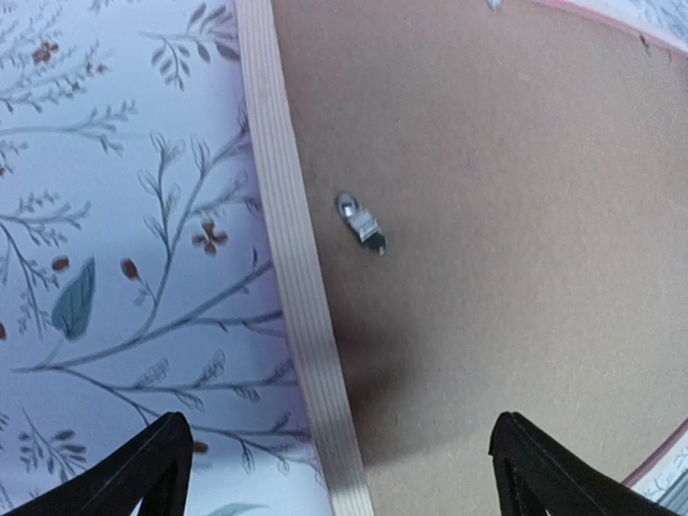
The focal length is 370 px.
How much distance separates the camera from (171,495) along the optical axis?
3.04 inches

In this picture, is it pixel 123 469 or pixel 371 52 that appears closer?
pixel 123 469

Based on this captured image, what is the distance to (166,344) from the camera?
4.72 inches

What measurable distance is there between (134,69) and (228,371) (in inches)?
5.07

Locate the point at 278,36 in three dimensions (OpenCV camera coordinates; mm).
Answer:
(-26, -91, 134)

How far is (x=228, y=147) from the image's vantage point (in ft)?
0.429

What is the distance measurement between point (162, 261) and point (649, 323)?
0.834ft

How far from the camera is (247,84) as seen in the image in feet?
0.389

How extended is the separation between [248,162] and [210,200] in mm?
20

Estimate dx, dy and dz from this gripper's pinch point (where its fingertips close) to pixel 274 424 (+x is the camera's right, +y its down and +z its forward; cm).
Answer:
(-2.5, 1.2, 3.2)

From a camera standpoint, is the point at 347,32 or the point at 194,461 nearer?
the point at 194,461

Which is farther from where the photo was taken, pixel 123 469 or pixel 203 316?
pixel 203 316

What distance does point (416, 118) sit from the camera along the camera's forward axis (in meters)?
0.142

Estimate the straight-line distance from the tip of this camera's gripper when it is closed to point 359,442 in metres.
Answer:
0.038

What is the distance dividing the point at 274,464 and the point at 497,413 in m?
0.094

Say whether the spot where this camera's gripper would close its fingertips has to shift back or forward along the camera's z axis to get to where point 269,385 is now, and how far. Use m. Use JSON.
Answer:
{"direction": "forward", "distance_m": 0.033}

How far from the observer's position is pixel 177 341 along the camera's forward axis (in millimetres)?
121

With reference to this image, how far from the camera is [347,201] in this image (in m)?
0.133

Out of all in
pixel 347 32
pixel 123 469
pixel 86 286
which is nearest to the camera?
pixel 123 469

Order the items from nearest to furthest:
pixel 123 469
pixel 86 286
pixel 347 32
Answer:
pixel 123 469 → pixel 86 286 → pixel 347 32

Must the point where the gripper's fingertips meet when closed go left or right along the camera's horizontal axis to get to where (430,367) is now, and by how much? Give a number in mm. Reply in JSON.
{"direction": "right", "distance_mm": 34}

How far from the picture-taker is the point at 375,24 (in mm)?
143

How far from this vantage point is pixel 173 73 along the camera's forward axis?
5.04 inches

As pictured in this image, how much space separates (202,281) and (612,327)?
0.197 m

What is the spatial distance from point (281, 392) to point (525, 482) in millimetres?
88

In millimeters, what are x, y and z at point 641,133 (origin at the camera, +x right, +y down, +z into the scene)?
(196, -78, 175)

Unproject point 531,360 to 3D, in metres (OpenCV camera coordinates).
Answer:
(0.084, 0.048, 0.142)
